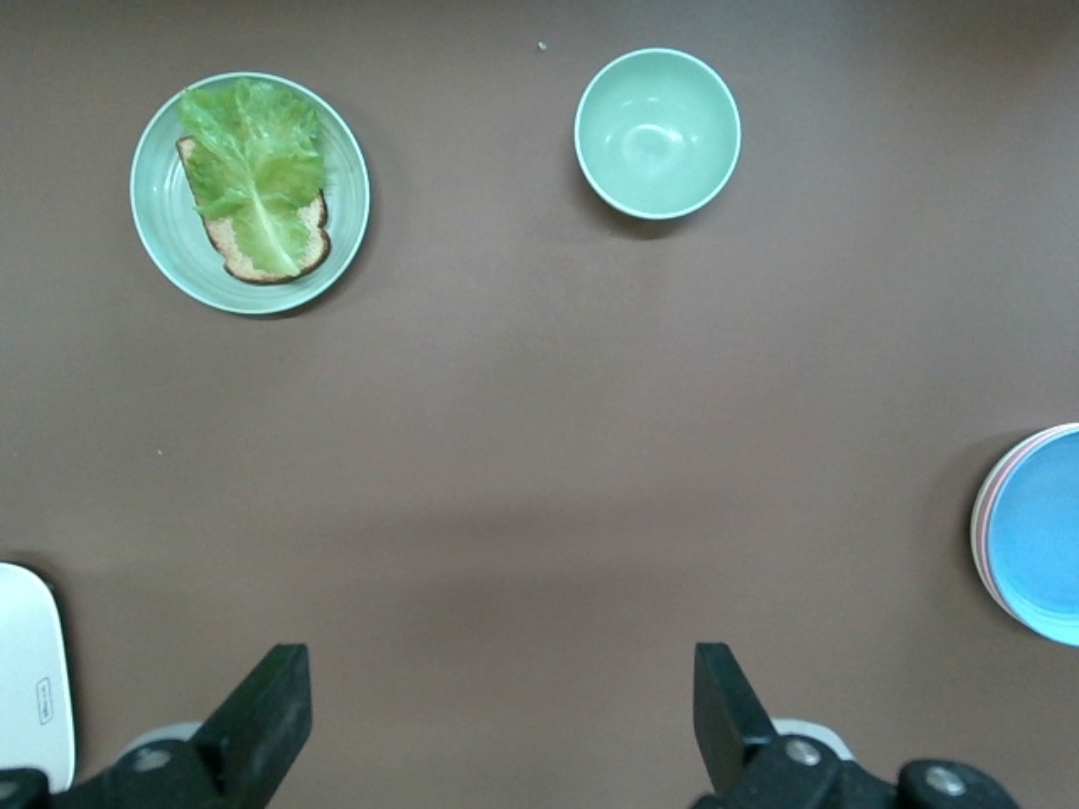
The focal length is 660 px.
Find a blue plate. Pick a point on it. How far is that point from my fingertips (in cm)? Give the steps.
Where the fingertips would meet: at (503, 658), depth ≈ 16.4 cm
Blue plate: at (1032, 543), depth ≈ 59.5 cm
Forward = object depth - fingertip depth = 59.5 - 16.4 = 43.1 cm
Right of the fingertips ≈ 45.9 cm
Down from the fingertips ≈ 5.9 cm
Straight-line distance = sqrt(forward^2 + right^2 + down^2) = sqrt(43.1^2 + 45.9^2 + 5.9^2) = 63.2 cm
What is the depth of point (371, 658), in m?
0.604
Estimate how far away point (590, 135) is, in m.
0.543
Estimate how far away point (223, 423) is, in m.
0.585
